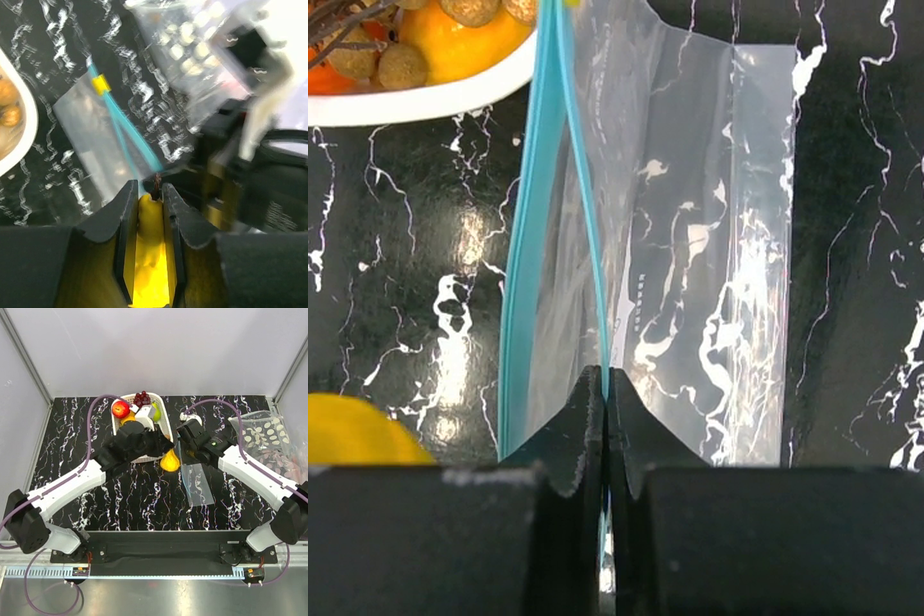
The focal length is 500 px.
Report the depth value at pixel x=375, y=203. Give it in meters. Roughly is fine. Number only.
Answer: 0.31
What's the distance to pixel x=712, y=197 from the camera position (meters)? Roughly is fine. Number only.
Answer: 0.30
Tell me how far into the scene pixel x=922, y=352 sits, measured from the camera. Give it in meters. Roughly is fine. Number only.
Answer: 0.31
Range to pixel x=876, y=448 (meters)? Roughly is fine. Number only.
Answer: 0.32
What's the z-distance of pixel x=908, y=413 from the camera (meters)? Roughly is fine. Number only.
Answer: 0.31
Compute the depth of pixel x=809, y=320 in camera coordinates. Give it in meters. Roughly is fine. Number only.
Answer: 0.31
